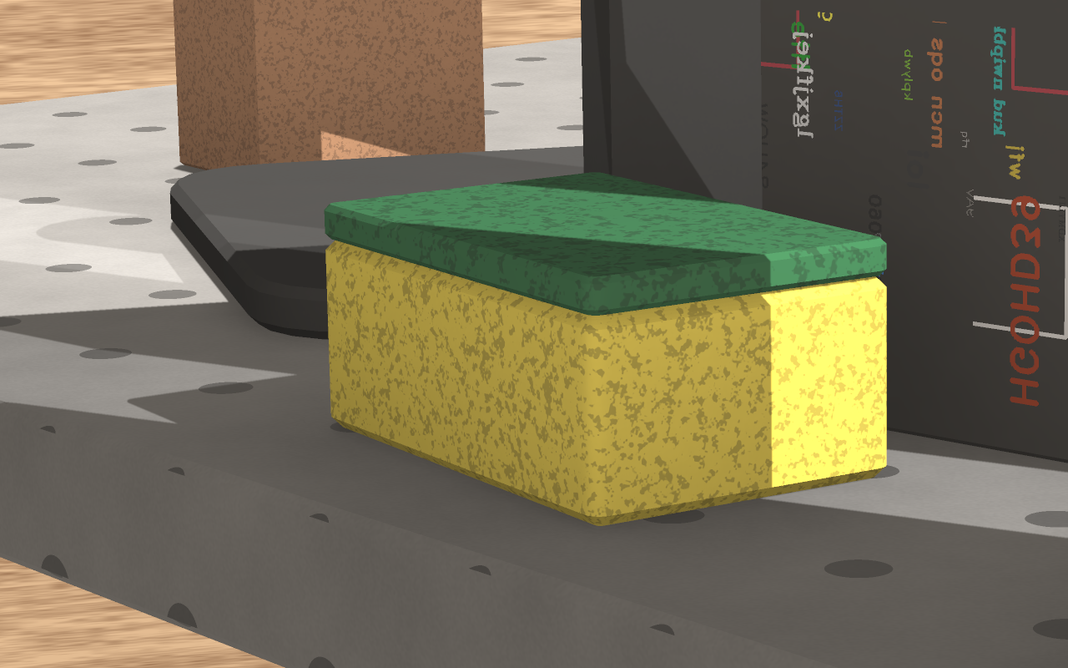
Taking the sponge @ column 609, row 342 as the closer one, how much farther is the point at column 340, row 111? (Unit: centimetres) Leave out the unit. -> 34.8
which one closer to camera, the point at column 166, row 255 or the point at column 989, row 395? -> point at column 989, row 395
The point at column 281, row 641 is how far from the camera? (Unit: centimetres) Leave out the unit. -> 56.9
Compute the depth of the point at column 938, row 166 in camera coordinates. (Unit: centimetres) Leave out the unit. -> 58.1
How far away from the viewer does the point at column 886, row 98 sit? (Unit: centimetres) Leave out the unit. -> 58.6
